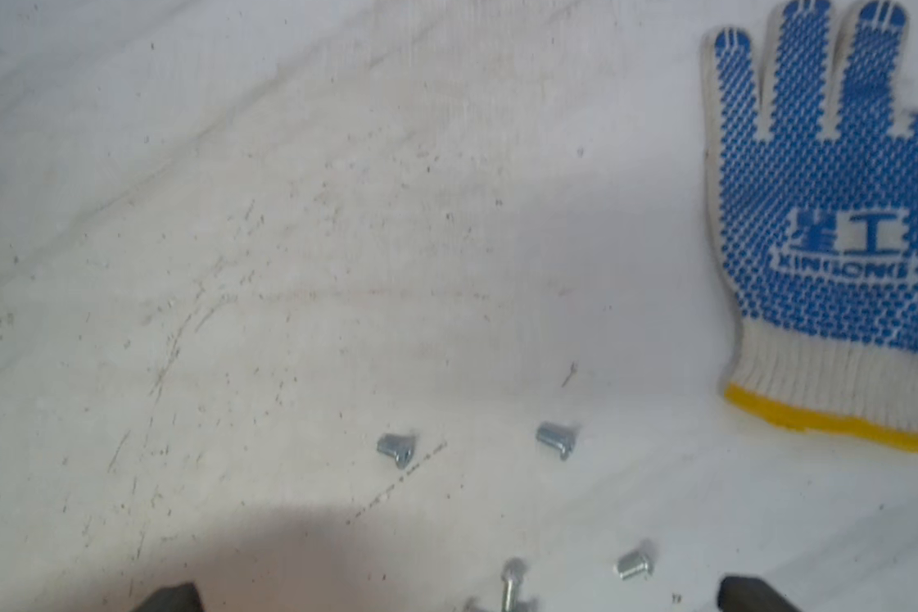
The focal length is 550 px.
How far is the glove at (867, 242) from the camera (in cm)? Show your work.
Physical span: about 20.1 cm
Edge pixels: (861, 3), (872, 440)
Apparent span = sqrt((872 - 861)^2 + (440 - 3)^2) = 437 px
Distance from the camera = focal length * physical span / apparent span = 550 * 20.1 / 437 = 25.3 cm
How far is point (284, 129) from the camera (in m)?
0.311
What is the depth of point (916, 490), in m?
0.216
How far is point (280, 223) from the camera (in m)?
0.293
